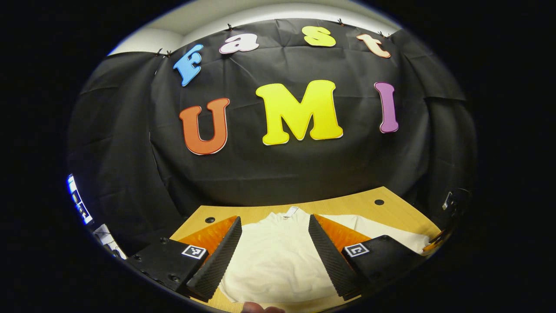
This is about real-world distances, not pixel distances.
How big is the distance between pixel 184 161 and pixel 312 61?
862mm

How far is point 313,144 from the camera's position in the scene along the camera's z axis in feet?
1.825

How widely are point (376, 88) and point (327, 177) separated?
0.535m

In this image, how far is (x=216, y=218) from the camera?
55.4cm

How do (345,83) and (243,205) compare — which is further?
(243,205)

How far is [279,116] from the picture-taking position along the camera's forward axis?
0.541 m

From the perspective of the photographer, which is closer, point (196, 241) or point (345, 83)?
point (196, 241)

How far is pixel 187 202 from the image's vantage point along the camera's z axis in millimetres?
713

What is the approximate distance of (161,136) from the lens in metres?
0.580

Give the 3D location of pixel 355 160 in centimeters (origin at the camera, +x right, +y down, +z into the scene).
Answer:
(35.1, 0.6, 55.1)

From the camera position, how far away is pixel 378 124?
0.495 meters

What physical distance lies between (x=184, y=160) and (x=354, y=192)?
909 mm

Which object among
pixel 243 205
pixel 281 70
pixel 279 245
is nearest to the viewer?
pixel 279 245

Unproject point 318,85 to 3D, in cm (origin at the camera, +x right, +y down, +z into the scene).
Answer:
(17.5, -35.4, 49.0)

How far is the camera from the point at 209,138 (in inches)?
24.12

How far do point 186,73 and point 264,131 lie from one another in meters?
0.650

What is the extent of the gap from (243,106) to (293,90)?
0.230 metres

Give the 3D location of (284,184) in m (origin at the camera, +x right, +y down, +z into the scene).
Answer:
(0.035, 0.133, 0.625)

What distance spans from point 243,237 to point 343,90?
2.558 ft

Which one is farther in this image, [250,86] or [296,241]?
[250,86]

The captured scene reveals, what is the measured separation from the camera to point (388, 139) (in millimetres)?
515

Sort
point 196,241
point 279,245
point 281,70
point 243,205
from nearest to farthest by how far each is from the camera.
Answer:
point 196,241, point 279,245, point 281,70, point 243,205

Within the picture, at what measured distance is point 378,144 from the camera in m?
0.528
